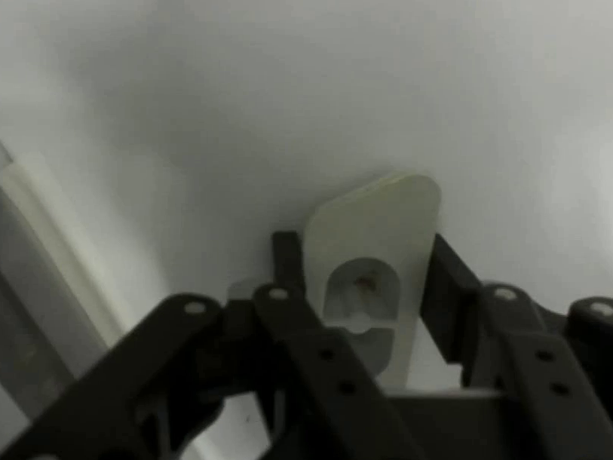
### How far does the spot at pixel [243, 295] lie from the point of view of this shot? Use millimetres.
166 millimetres

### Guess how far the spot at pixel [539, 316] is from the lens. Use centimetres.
12.6 centimetres

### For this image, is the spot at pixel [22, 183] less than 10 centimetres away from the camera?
no

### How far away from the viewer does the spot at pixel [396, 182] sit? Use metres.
0.153 metres

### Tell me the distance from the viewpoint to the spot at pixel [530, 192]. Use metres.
0.169 metres

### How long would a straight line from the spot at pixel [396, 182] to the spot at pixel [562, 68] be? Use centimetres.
5.3 centimetres

